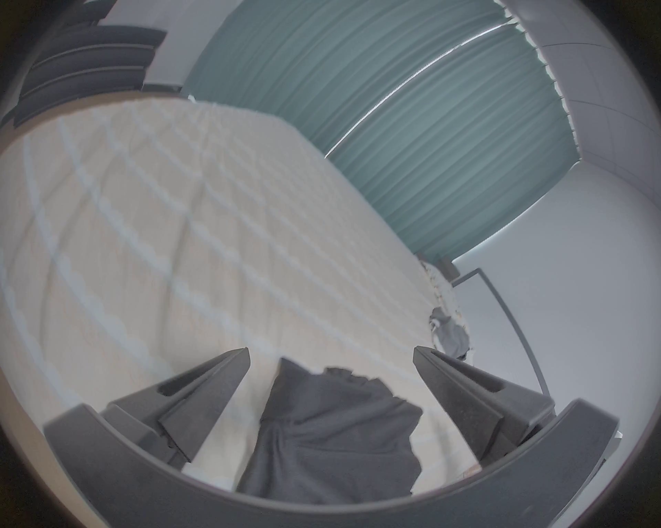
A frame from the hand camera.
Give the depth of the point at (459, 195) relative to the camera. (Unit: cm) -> 138.3 cm
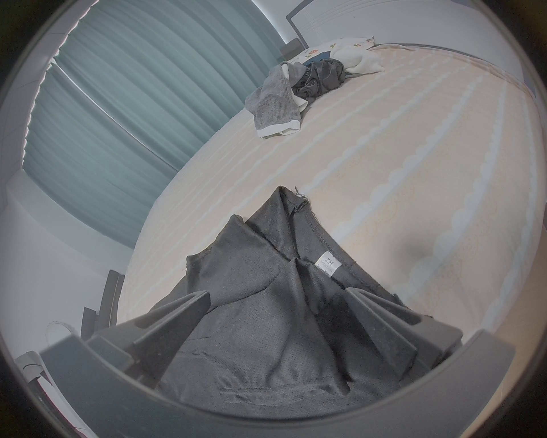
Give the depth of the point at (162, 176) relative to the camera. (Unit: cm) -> 140.2 cm
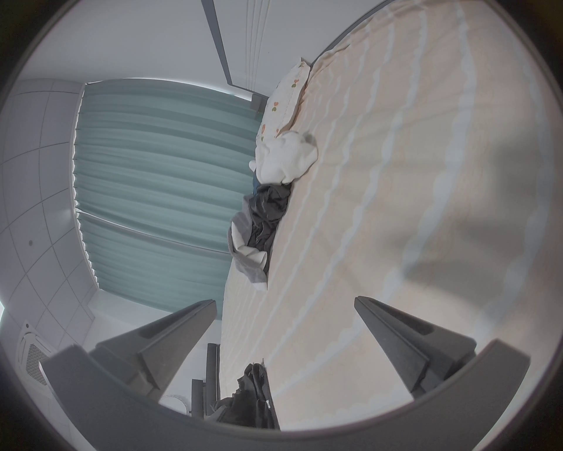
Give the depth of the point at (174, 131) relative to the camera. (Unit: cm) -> 116.0 cm
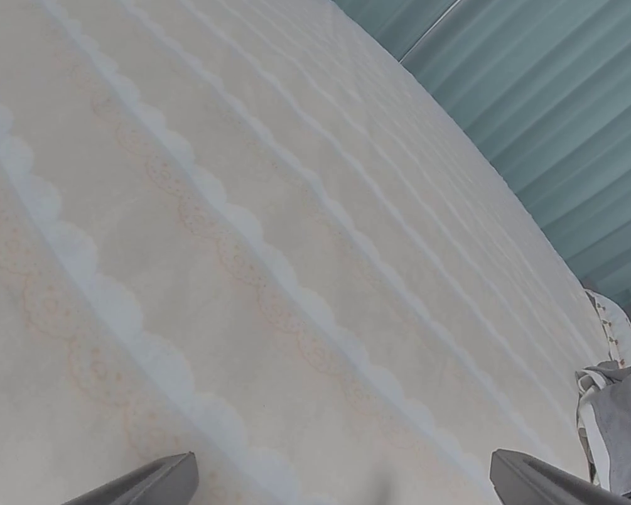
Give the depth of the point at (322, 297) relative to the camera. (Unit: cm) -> 17.2 cm
